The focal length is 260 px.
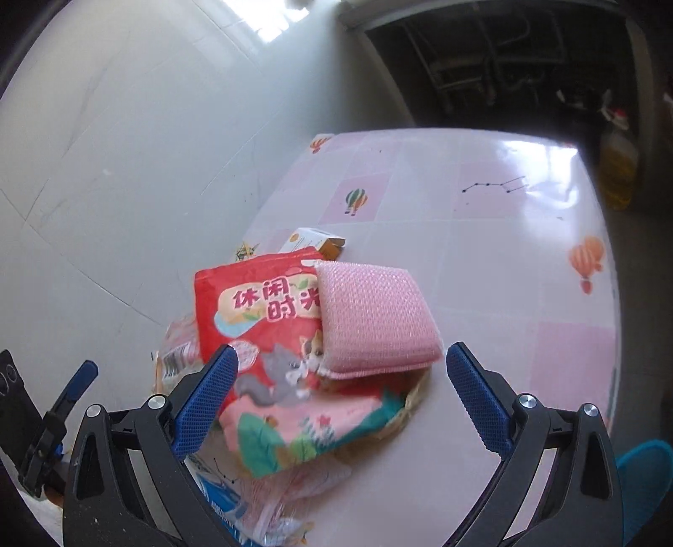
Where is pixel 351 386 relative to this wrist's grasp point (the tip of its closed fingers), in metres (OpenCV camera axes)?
(0.004, 0.042, 0.045)

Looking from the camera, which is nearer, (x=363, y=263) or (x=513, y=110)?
(x=363, y=263)

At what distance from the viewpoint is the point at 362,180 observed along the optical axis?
398 mm

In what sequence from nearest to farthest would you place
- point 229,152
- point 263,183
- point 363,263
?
point 363,263 < point 229,152 < point 263,183

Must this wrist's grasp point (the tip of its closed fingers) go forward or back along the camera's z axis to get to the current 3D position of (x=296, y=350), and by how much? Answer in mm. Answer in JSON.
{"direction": "forward", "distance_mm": 57}

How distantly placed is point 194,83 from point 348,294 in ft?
1.871

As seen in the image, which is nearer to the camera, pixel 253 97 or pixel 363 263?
pixel 363 263

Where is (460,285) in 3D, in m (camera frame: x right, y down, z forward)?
(0.107, 0.008, 0.222)

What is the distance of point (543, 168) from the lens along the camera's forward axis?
224 millimetres

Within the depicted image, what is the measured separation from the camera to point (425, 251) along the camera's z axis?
263 millimetres

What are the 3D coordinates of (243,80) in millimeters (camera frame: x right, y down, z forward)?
(-244, -472, 452)

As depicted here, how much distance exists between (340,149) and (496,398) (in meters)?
0.541

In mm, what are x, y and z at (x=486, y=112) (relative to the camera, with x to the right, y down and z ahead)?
(767, -891, 1038)

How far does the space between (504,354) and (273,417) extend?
0.180m

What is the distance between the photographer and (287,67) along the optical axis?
1.727 ft

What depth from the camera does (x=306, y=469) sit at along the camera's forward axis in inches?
7.15

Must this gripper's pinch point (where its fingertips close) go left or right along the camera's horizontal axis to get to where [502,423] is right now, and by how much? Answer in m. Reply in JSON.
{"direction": "right", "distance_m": 0.045}

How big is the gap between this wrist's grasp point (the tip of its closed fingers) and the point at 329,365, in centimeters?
4.9

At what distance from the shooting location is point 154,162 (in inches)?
14.24

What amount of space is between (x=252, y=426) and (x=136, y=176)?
18.88 inches

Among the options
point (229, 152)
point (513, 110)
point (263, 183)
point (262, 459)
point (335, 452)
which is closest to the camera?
point (262, 459)

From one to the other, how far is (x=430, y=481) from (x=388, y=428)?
0.197 feet

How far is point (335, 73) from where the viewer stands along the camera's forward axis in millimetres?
656

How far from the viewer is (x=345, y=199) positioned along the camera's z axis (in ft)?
1.287

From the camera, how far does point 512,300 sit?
18.6 cm

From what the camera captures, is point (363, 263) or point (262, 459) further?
point (363, 263)

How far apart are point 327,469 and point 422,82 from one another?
1.469 meters
